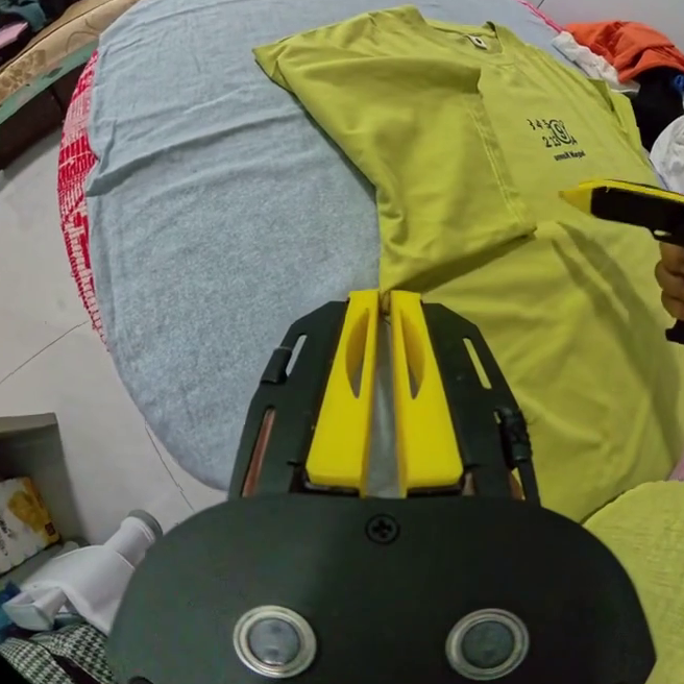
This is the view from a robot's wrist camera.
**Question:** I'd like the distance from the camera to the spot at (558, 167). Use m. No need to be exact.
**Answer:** 0.28

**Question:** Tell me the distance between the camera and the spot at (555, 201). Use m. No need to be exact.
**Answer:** 0.27

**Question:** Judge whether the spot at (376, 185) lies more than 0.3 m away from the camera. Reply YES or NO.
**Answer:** NO

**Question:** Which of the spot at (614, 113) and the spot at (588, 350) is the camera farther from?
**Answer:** spot at (614, 113)

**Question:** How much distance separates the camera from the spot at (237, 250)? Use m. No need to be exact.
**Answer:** 0.21

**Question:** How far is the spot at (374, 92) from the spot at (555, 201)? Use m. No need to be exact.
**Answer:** 0.25

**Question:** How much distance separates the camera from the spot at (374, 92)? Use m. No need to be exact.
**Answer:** 0.22

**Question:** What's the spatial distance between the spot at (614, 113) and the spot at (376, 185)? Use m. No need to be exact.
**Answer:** 0.76

